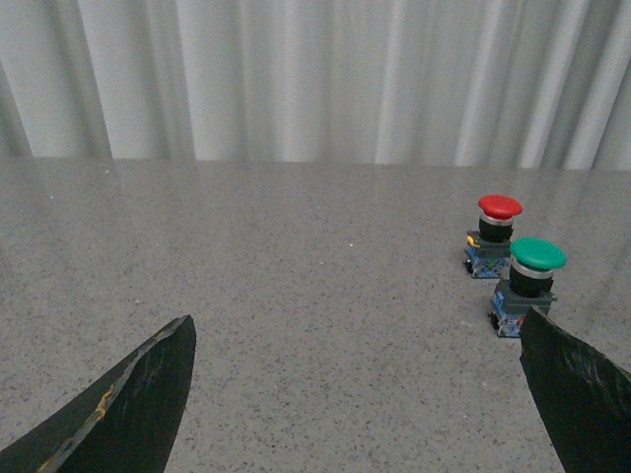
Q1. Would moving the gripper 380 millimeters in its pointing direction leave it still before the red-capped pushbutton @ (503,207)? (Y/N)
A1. N

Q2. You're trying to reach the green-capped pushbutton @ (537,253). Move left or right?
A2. right

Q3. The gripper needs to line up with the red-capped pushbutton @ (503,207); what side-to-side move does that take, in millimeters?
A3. 161 right

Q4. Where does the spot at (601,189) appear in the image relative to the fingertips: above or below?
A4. above

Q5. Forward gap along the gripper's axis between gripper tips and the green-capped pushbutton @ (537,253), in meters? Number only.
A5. 0.162

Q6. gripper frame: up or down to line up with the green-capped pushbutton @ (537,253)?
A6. down

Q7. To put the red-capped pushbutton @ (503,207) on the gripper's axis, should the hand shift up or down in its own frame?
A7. down

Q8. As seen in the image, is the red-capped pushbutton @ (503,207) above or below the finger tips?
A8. above

